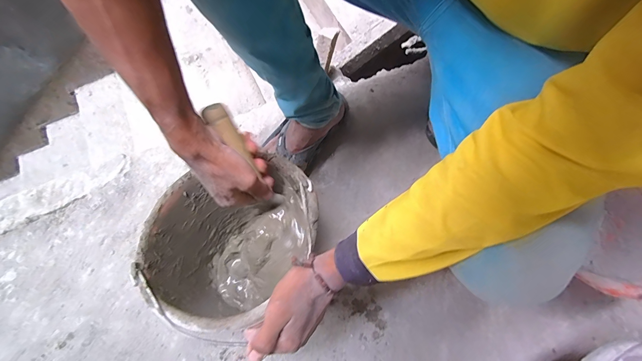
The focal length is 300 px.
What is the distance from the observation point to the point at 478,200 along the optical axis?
0.752 feet

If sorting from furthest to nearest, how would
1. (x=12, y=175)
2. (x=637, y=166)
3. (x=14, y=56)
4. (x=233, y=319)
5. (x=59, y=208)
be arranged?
(x=12, y=175) > (x=14, y=56) > (x=59, y=208) > (x=233, y=319) > (x=637, y=166)

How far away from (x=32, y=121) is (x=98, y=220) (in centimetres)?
142.6

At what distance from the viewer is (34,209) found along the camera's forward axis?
54.3 cm

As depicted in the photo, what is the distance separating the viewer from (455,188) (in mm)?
247

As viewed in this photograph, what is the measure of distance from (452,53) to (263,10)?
0.197 meters

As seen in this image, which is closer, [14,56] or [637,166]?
[637,166]

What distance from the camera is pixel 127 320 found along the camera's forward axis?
0.501 m

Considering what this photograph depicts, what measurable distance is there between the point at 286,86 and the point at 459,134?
0.241m

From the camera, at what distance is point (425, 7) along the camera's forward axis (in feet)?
0.976

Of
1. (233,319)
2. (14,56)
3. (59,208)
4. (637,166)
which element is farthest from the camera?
(14,56)

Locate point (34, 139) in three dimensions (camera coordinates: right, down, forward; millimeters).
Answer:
(-1501, -213, 1571)

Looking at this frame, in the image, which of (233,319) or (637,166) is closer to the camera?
(637,166)

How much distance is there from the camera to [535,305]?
0.505m

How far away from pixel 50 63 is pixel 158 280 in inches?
58.02

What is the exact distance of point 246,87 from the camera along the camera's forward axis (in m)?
1.175

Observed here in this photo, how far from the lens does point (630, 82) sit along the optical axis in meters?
0.164

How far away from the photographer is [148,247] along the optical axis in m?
0.392

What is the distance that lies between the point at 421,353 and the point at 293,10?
52.3cm

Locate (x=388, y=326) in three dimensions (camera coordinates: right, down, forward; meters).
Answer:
(0.110, 0.238, 0.489)

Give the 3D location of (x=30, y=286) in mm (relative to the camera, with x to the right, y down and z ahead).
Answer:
(-498, 182, 515)

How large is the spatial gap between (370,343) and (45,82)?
67.34 inches

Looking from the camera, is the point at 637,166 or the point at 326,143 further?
the point at 326,143
